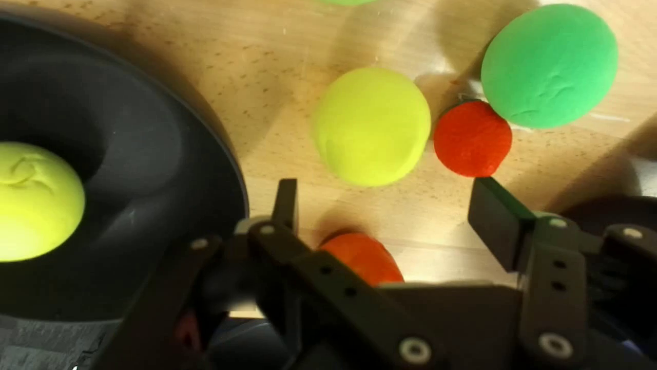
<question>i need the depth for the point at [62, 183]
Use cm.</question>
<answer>About 17.2 cm from the camera.</answer>
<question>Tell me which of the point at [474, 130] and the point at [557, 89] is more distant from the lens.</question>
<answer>The point at [474, 130] is more distant.</answer>
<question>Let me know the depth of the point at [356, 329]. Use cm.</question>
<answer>7.0 cm, roughly.</answer>
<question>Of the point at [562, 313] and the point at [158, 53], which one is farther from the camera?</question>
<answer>It would be the point at [158, 53].</answer>
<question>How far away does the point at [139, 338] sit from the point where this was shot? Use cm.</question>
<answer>Looks like 7.3 cm.</answer>
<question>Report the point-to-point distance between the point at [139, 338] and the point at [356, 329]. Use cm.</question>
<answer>approx 4.2 cm</answer>
